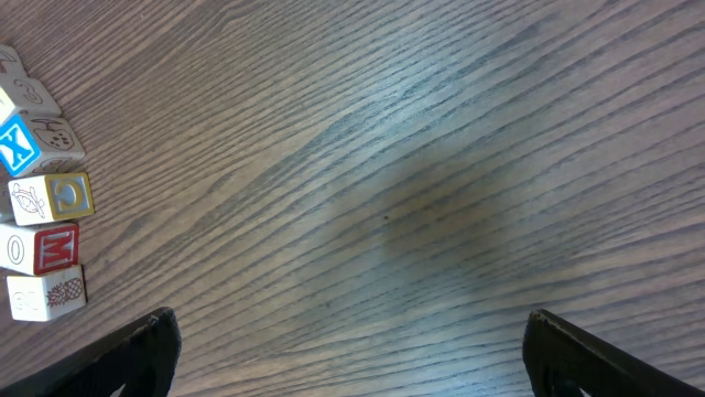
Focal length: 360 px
Query: When a scanner sweeps this picture from top to bottom, does it reach the blue-faced cube located at (40, 145) later than the red-line drawing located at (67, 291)?
Result: no
Query: Suppose the red-line drawing gets flicked horizontally so it leaves the picture as soon as possible. Does it go right or left?
Result: left
Query: In a top-to-bottom list of what's in the photo, would the blue-faced cube located at (40, 145) be placed after the red-line drawing?
Result: no
Query: Which side edge of the image is the blue-faced cube located at (40, 145) not close to, left or right?
Result: right
